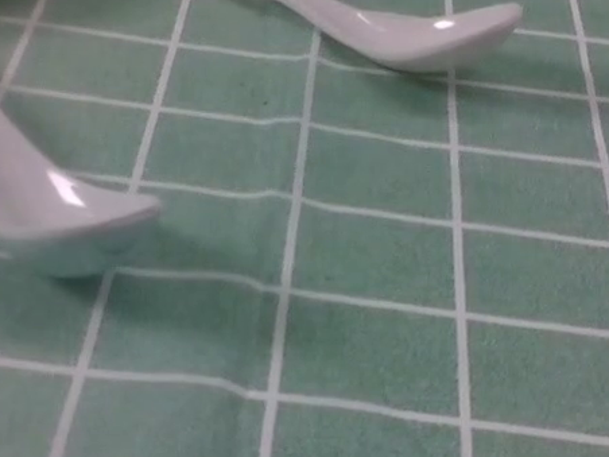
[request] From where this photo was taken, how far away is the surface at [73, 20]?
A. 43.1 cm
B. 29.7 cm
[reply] A
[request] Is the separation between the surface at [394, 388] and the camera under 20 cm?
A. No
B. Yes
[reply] A
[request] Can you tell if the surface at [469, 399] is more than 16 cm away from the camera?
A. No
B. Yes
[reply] B
